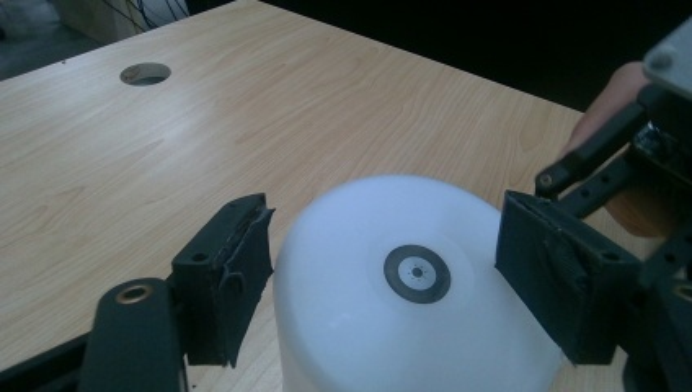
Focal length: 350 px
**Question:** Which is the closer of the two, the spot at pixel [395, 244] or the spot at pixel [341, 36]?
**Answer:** the spot at pixel [395, 244]

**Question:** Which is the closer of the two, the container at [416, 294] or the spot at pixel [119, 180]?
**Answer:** the container at [416, 294]

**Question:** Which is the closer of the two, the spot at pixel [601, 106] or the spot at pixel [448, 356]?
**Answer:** the spot at pixel [448, 356]

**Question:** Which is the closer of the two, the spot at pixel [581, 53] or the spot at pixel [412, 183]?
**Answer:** the spot at pixel [412, 183]

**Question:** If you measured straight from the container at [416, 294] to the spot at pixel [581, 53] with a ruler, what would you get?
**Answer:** 49 centimetres

